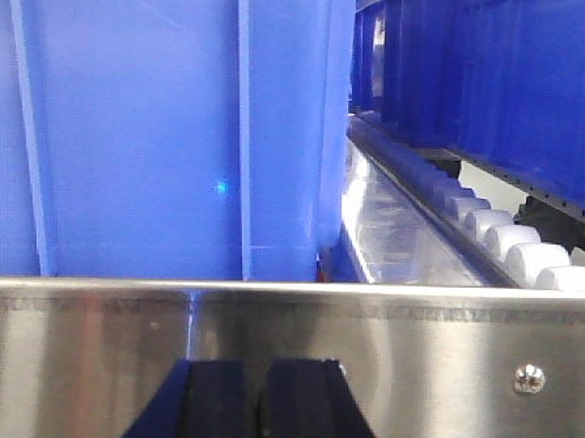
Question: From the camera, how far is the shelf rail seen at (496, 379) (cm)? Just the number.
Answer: 20.5

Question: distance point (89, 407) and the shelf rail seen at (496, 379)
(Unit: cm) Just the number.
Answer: 12.9

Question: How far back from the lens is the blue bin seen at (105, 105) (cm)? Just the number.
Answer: 20.6

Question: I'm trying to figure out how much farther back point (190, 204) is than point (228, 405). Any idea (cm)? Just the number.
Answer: 12.6

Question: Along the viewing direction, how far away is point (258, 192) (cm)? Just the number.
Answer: 22.1

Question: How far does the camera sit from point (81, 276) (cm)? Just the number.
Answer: 21.0

